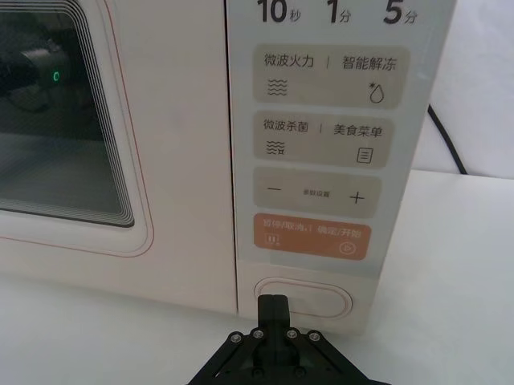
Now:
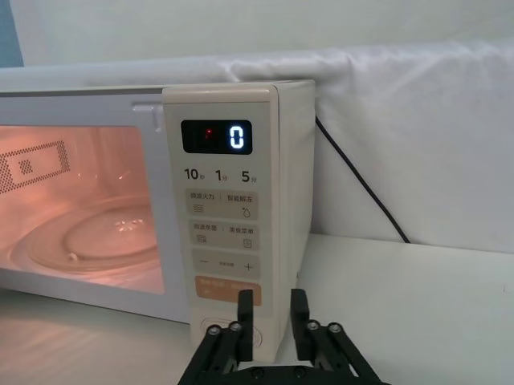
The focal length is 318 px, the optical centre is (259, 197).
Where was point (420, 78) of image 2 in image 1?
out of view
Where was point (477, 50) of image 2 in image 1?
out of view
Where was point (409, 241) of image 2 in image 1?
[466, 171]
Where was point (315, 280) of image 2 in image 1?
hidden
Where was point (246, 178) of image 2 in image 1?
[395, 15]
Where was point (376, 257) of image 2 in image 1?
[432, 190]
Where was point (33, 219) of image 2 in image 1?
out of view
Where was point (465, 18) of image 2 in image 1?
out of view
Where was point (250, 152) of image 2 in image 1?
out of view
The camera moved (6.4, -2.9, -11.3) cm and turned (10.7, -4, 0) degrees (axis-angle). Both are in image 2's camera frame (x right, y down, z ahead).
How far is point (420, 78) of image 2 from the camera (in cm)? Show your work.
Same point in image 1: out of view, so can't triangulate
Estimated depth ≈ 42.4 cm
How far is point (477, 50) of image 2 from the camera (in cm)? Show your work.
Same point in image 1: out of view, so can't triangulate
Estimated depth ≈ 39.6 cm
